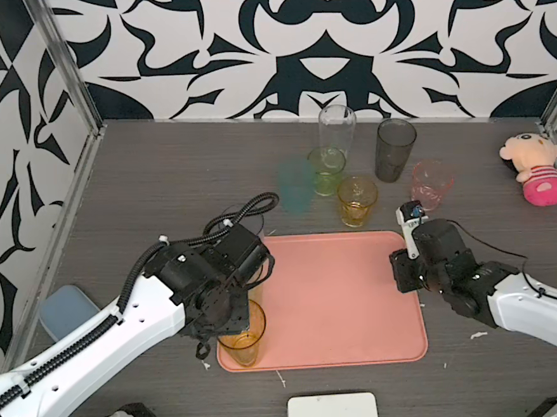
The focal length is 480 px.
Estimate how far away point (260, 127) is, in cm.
126.9
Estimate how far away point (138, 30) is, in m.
1.08
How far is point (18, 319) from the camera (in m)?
0.95
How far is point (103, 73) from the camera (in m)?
1.16
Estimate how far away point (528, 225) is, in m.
1.07
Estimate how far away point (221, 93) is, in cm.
122.6
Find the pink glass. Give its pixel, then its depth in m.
(429, 186), 1.106 m
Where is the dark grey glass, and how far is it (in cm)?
(393, 146), 104.8 cm
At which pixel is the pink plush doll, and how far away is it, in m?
(544, 183), 1.033 m
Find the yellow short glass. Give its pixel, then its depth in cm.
(354, 195), 103.4 cm
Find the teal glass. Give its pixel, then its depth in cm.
(297, 193), 107.5 cm
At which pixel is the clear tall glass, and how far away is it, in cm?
(336, 123), 110.4 cm
